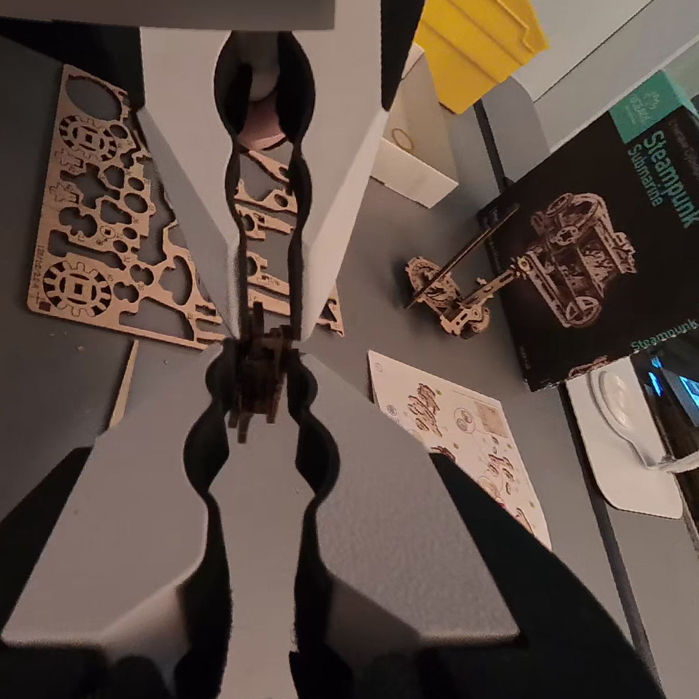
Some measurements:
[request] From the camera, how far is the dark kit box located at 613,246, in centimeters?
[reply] roughly 43.8cm
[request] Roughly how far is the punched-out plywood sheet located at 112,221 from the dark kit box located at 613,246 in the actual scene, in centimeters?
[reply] roughly 37.2cm
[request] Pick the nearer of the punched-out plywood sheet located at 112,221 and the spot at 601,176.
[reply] the punched-out plywood sheet located at 112,221
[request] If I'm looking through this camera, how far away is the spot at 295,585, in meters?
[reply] roughly 0.225m
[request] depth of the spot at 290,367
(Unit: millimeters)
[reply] roughly 124mm
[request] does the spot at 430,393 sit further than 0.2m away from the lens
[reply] yes
